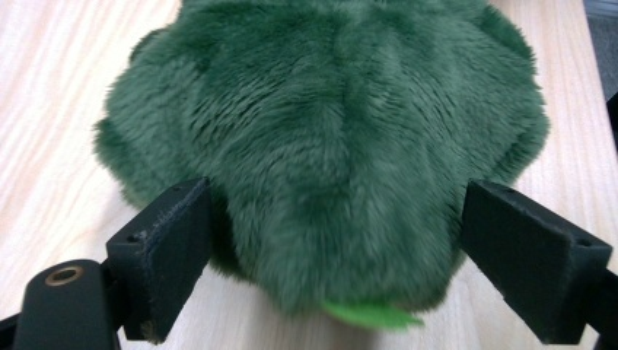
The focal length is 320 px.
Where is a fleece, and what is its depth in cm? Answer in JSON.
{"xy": [340, 105], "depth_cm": 8.6}
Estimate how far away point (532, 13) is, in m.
0.193
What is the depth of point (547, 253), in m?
0.067
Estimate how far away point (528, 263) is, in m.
0.071
